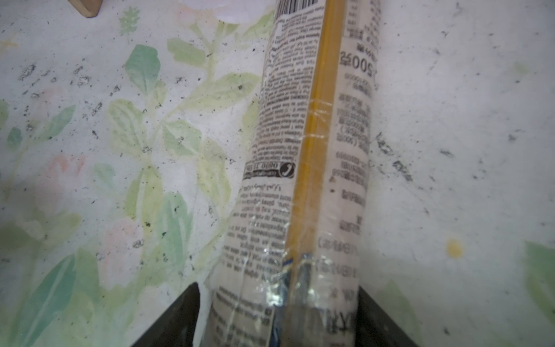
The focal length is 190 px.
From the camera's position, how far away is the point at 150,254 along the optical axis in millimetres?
118

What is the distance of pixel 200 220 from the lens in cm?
11.9

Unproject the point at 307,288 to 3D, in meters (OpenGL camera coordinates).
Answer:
(0.013, -0.035, -0.070)

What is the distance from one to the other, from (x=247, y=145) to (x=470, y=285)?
0.446ft

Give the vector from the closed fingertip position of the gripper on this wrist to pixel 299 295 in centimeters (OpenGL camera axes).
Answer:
(1.1, 1.3, 2.5)

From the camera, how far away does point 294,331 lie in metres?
0.07

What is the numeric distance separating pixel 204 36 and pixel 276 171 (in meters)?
0.15

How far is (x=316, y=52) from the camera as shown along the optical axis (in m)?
0.10

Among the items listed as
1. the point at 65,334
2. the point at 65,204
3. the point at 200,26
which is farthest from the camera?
the point at 200,26

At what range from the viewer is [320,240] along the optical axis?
76mm

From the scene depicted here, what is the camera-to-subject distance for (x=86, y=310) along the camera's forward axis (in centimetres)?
11.4

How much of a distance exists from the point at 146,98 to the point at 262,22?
10.9cm

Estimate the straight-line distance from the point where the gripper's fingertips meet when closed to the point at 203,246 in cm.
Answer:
4.7

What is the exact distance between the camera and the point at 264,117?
10.3cm

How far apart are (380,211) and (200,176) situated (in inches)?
4.34

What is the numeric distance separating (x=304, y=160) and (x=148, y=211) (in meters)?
0.11

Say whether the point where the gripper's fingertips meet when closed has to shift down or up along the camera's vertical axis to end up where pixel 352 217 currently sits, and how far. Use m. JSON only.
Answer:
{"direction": "up", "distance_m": 0.037}

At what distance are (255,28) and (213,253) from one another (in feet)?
0.54

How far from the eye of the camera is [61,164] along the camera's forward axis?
0.481 ft

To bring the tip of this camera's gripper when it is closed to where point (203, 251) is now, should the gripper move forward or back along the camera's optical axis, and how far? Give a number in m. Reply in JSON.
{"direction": "forward", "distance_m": 0.020}

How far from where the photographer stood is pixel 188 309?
0.257ft

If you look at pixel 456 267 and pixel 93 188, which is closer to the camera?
pixel 456 267

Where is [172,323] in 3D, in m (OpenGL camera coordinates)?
(-0.035, -0.046, -0.068)

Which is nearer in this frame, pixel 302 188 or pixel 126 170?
pixel 302 188

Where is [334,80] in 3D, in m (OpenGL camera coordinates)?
(0.030, 0.047, -0.094)

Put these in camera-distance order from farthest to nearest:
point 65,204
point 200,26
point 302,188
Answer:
point 200,26 > point 65,204 > point 302,188
